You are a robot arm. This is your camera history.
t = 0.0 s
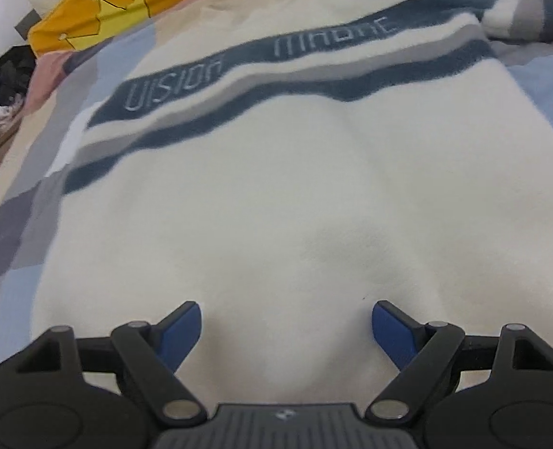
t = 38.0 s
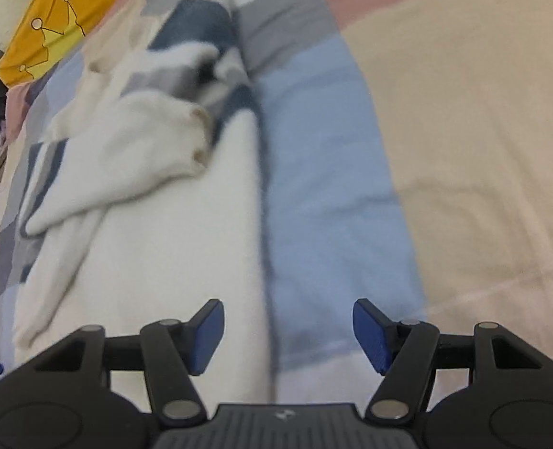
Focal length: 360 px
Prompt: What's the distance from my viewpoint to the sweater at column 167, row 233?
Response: About 27.7 centimetres.

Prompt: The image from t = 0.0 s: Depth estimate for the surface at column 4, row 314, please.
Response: About 34.2 centimetres.

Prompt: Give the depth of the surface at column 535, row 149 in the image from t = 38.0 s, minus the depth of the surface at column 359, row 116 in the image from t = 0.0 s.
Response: -9.7 centimetres.

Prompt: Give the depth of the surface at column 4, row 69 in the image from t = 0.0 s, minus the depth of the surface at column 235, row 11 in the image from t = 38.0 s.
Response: 62.8 centimetres.

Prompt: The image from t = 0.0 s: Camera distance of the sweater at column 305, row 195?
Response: About 21.9 centimetres.

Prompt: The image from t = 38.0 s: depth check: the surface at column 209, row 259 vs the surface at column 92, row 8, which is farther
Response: The surface at column 92, row 8.

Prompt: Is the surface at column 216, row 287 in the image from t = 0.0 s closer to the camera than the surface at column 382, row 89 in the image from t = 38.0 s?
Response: Yes.

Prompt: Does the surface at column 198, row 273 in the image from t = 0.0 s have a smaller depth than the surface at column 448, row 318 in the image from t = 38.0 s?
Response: No.

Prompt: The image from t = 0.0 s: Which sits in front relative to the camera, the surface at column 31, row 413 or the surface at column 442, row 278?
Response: The surface at column 31, row 413.

